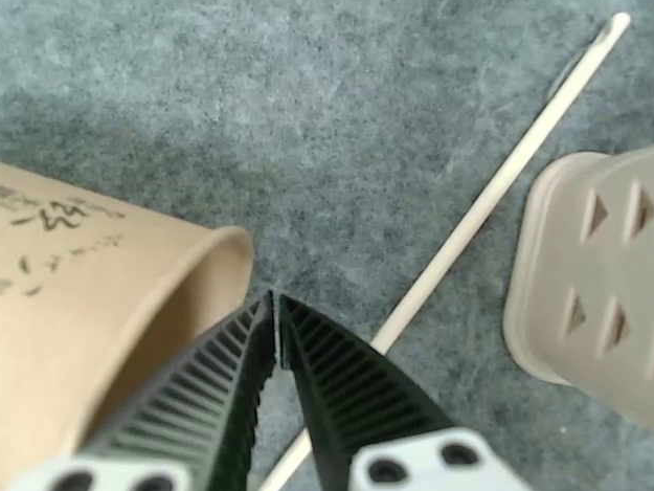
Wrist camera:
Work out how far the spot at pixel (216, 193) is from the camera's viewpoint. Answer in millimeters. Just the number.

148

Can you tell how far the spot at pixel (408, 80) is from the camera, in millimeters? Just the number.

149

distance from camera to the spot at pixel (181, 62), in millimeters? Just the number.

145

Checking: how far is the spot at pixel (555, 164) from my camera right now, in millimeters? Just the number.

155

How far is the spot at pixel (427, 97) from where the picture was taken, in millimeters? Just the number.

150

How far does the spot at pixel (408, 80) sit from the spot at pixel (555, 164), in millimeters? Just the number.

56

Give the depth of the spot at pixel (464, 209) relative to the camera. Answer in millimeters. Just the number.

153

Depth reading at the spot at pixel (320, 266), in millimeters? Just the number.

151

